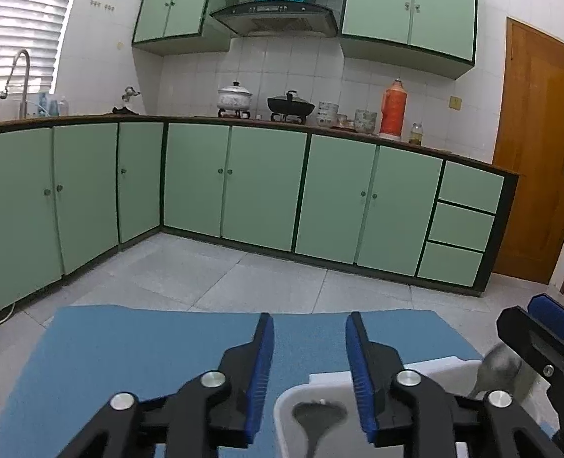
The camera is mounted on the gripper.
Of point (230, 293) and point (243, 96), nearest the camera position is point (230, 293).
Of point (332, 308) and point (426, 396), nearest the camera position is point (426, 396).
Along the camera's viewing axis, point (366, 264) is 167 cm out.
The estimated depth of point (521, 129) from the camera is 161 cm.
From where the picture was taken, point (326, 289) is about 150 cm away.
